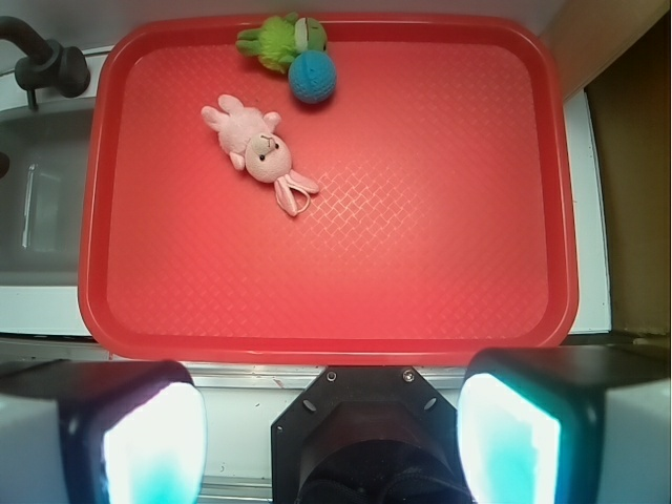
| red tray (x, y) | x=546, y=189 |
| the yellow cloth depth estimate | Not in view. |
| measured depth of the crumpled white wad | Crumpled white wad not found. |
